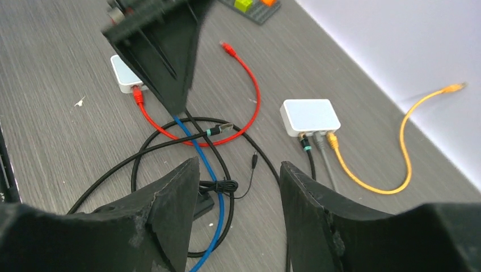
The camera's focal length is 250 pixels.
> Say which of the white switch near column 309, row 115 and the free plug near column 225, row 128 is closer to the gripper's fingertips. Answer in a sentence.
Out of the white switch near column 309, row 115 and the free plug near column 225, row 128, the TCP is closer to the free plug.
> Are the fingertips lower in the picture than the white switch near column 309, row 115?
Yes.
